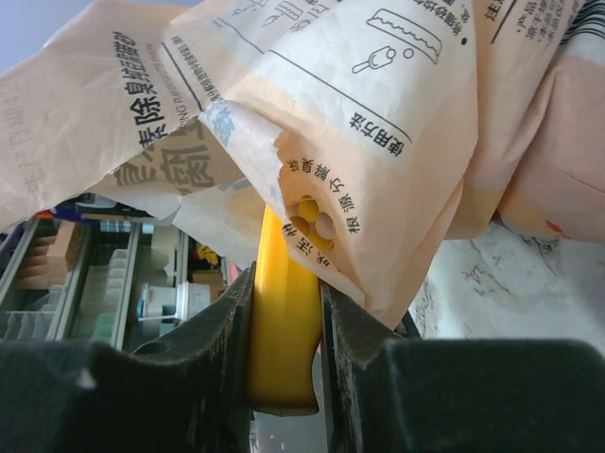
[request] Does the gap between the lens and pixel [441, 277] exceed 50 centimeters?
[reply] no
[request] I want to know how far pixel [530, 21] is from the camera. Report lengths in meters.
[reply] 0.114 meters
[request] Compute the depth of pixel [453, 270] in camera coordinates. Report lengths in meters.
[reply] 0.233 meters
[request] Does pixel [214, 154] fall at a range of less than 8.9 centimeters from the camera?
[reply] no
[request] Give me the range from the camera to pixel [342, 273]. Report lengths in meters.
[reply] 0.113 meters
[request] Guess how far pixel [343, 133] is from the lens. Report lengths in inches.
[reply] 4.5 inches
